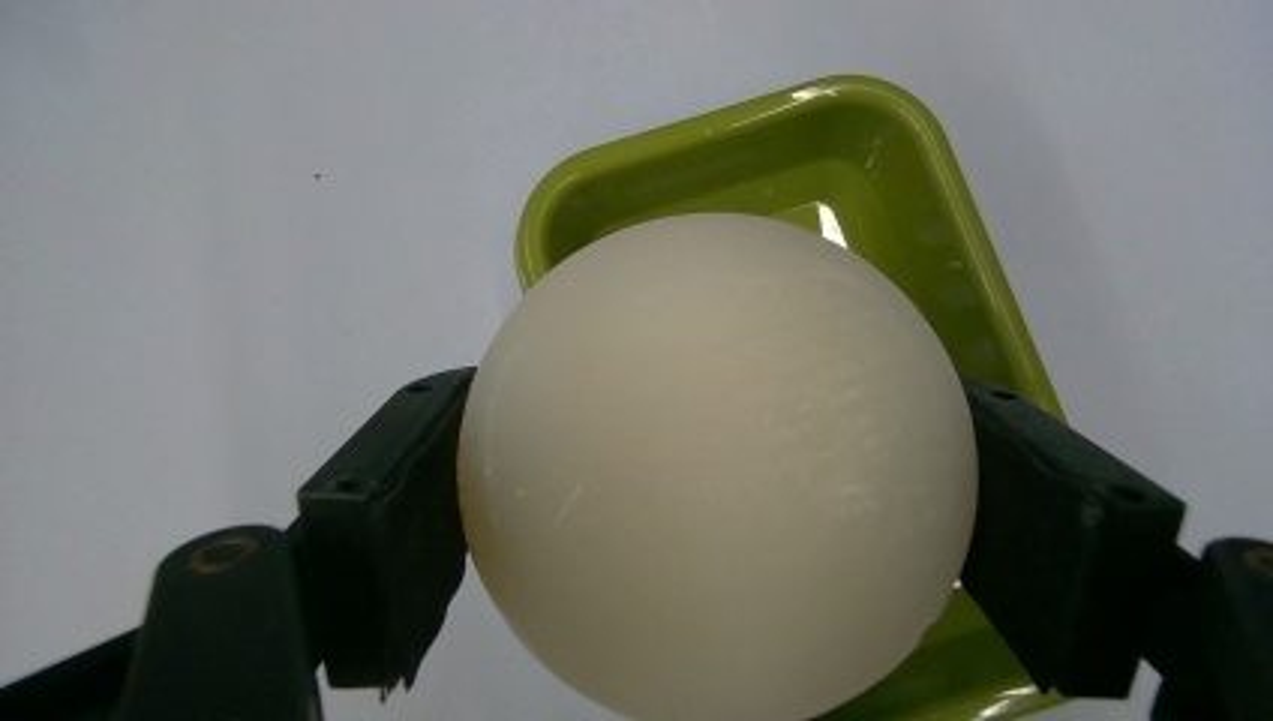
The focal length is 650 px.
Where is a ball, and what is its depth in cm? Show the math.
Pixel: (719, 449)
Edges: (460, 467), (974, 467)
Size in pixels = 974 − 460 = 514 px
Physical size ≈ 6.1 cm
Distance from the camera = focal length × physical size ÷ size in pixels = 650 × 6.1 ÷ 514 = 7.7 cm
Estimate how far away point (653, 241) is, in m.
0.08
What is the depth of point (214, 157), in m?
0.18
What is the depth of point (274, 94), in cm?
18.6
